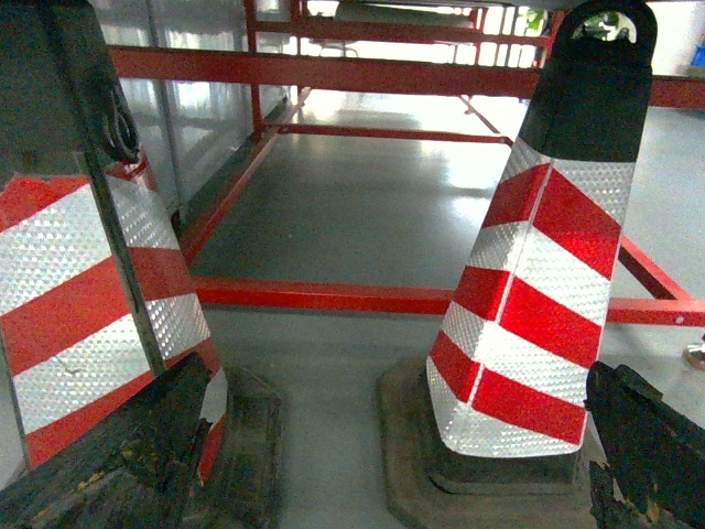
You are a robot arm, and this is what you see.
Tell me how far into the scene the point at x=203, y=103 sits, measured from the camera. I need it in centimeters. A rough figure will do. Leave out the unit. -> 142
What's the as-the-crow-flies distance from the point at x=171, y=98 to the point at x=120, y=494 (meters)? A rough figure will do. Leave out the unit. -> 1.30
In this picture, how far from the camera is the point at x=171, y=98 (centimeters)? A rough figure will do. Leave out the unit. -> 117
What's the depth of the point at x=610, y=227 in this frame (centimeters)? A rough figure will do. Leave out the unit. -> 49
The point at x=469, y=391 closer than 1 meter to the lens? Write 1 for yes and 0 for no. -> 1
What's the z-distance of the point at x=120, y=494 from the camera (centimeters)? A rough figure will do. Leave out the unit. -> 7
